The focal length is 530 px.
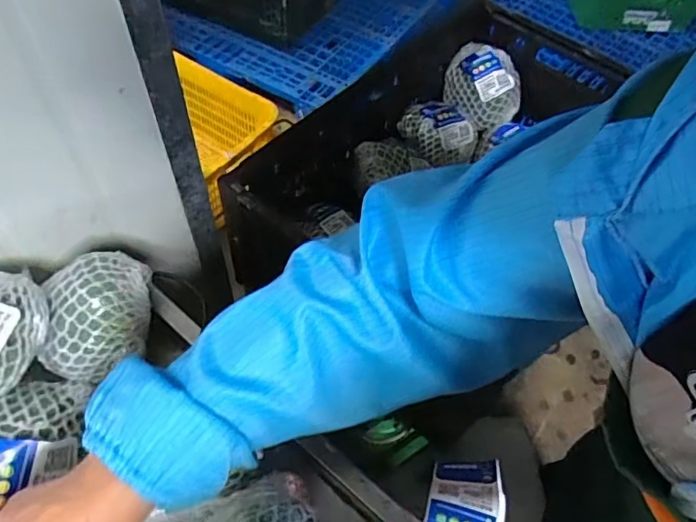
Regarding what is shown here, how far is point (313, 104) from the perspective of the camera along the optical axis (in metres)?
2.297

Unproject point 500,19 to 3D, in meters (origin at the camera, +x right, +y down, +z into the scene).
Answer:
(0.286, -0.452, 0.991)

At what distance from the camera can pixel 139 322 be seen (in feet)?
1.714

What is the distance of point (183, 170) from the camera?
67.9cm

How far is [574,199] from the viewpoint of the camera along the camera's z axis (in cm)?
24.7

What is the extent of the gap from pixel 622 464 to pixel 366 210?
21.0 centimetres

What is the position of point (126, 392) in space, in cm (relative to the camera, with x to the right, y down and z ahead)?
(-13.9, 8.3, 33.7)

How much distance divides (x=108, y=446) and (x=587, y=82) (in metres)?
1.000

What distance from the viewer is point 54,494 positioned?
0.333 metres

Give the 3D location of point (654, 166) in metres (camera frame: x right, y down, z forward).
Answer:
(0.129, -0.040, 0.222)

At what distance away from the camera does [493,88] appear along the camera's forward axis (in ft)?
3.083

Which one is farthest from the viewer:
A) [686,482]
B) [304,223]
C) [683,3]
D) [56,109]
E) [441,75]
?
[683,3]

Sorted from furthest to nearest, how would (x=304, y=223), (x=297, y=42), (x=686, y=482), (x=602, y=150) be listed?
(x=297, y=42) > (x=304, y=223) > (x=686, y=482) > (x=602, y=150)

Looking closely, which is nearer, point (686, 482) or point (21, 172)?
point (686, 482)

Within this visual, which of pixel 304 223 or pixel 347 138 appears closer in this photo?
pixel 304 223

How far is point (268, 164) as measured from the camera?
2.394ft

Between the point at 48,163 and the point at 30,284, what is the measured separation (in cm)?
13.0

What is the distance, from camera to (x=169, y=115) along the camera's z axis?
24.08 inches

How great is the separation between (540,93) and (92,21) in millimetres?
822

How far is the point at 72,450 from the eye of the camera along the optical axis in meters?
0.448

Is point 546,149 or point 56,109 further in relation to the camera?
point 56,109

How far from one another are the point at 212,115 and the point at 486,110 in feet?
4.443

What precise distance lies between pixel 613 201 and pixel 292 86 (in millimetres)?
2284
